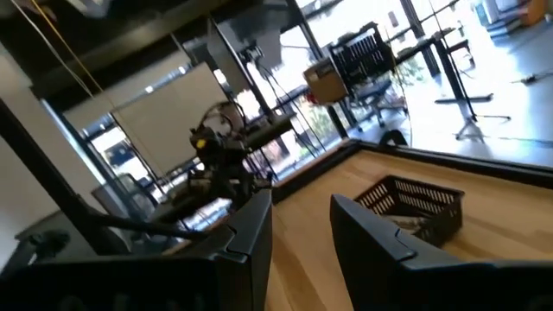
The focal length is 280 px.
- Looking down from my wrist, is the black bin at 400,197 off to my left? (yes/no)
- no
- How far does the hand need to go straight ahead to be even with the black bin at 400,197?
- Approximately 32.1 cm.
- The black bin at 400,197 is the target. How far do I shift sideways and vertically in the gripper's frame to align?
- Right 18.7 cm, down 17.4 cm.
